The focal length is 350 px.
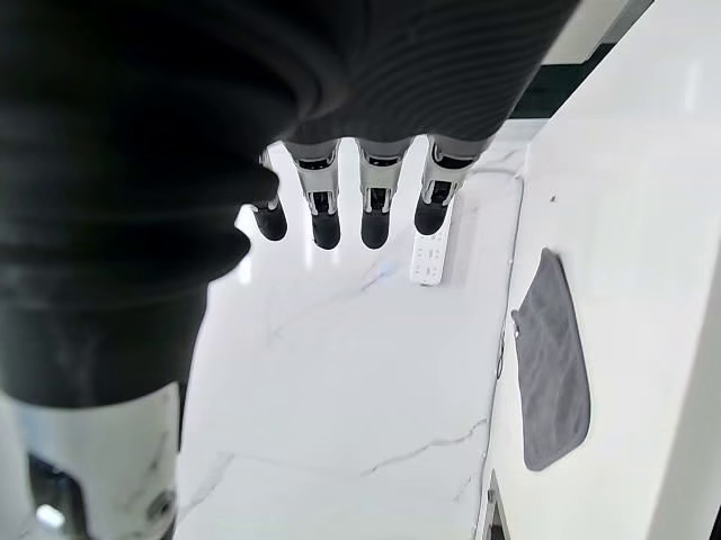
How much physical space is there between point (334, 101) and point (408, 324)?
0.814 m

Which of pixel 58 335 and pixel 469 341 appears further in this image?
pixel 469 341

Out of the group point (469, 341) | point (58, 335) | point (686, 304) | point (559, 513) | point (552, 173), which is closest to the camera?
point (58, 335)

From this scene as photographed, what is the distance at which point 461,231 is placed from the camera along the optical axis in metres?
0.806

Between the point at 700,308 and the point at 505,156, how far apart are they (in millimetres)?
598

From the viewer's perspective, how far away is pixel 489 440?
81.6 centimetres

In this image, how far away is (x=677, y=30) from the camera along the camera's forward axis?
0.300 meters

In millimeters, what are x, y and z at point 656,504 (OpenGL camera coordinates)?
(252, -175, -285)

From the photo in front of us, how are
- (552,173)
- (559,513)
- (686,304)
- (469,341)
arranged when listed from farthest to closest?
(469,341) → (552,173) → (559,513) → (686,304)

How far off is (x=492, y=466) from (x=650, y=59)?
0.735 m

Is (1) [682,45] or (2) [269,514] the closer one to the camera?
(1) [682,45]

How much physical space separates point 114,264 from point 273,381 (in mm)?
921

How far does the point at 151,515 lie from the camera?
2.75 inches

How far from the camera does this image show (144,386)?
2.48 inches

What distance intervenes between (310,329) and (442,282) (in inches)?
13.46

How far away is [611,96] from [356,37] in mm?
517

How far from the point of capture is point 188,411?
98.2cm

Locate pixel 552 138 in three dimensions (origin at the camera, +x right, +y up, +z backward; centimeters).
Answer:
(37.7, 26.9, -64.6)

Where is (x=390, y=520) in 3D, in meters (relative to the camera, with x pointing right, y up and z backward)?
(0.116, -0.582, -0.895)

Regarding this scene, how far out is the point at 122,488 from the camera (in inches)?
2.57

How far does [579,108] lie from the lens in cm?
52.7

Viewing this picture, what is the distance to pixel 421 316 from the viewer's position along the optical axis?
0.852m

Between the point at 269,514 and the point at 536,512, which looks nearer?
the point at 536,512
